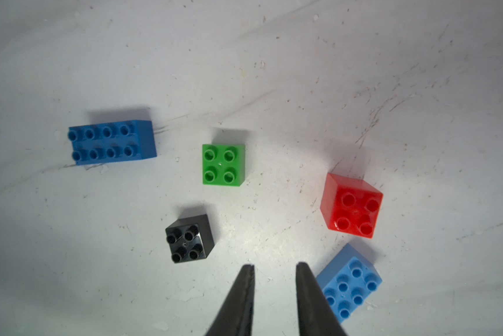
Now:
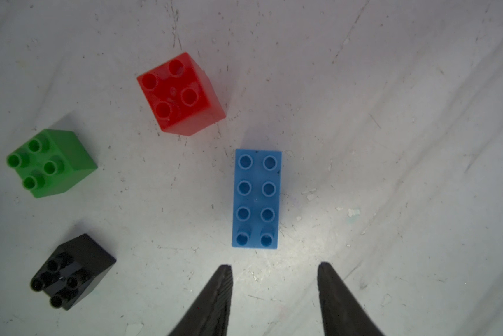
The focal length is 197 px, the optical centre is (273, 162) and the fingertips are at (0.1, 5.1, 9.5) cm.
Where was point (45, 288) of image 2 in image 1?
[173, 244]
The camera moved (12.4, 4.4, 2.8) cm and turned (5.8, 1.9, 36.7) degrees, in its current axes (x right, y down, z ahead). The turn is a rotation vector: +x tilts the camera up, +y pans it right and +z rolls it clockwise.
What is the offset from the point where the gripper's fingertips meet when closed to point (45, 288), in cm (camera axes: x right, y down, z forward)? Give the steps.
Same point in image 1: (173, 244)
Lens distortion: small
With the camera's turn undone = (173, 244) rotated by (-5.8, -1.9, -36.7) degrees = (240, 319)
Disparity in x = 240 - 45 = 195 px
Pixels from centre = 240 - 273 = -33 px
Depth = (focal length × move right - pixels from centre × move ahead) / disparity = (197 × 12.4 - (-33) × 2.8) / 195 = (2442.8 - (-92.4)) / 195 = 2535.2 / 195 = 13.0 cm
Right of the camera ≈ -15.1 cm
Down from the camera ≈ 7.8 cm
Offset = (right, down, depth) - fingertips = (-15.1, 7.8, 13.0) - (0.1, 5.1, 9.5) = (-15.2, 2.7, 3.5) cm
Between the fingers? no
